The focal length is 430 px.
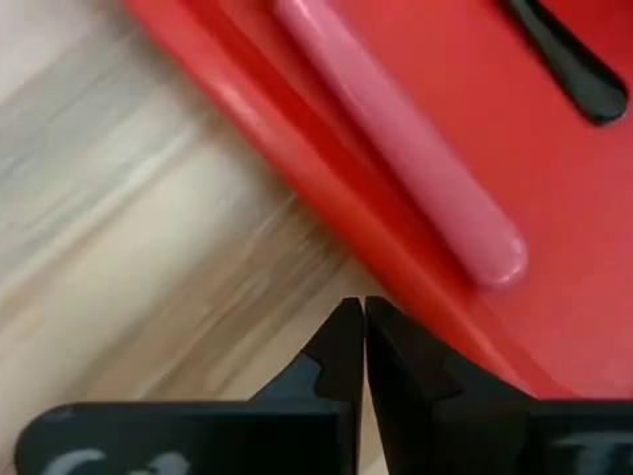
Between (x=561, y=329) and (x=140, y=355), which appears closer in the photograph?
(x=140, y=355)

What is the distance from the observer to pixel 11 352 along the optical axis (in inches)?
4.09

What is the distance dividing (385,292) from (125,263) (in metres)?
0.072

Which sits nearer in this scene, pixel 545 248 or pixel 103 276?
pixel 103 276

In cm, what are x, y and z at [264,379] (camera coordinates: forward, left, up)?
(11.7, 1.4, -3.9)

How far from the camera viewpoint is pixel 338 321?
8.9 centimetres

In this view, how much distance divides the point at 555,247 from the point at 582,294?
0.019m

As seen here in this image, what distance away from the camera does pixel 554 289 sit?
0.445 feet

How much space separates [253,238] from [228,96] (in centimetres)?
3.8

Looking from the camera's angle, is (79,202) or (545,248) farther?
(545,248)

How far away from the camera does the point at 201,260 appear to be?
0.378 feet

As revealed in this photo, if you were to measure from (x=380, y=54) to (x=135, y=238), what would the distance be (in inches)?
3.38

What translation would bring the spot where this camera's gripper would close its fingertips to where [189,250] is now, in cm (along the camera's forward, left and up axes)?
(0.5, 4.6, 1.7)

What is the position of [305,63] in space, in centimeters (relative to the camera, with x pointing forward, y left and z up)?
(12.1, 0.3, 4.9)

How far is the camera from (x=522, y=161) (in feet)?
0.438

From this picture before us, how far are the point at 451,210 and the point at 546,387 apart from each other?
65 mm

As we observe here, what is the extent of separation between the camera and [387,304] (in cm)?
10.0

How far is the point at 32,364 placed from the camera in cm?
10.5

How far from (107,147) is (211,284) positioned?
1.75 inches

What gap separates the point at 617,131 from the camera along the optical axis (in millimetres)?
140

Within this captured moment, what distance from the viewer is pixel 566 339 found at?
5.37 inches

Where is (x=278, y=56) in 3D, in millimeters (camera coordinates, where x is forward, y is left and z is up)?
(120, 11, 51)

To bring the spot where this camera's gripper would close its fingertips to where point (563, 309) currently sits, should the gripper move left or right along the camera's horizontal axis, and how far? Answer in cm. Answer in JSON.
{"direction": "right", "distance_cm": 6.8}

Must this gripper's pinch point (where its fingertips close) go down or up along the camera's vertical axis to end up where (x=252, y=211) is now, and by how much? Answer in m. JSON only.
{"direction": "up", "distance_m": 0.027}

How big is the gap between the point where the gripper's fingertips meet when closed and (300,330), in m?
0.021
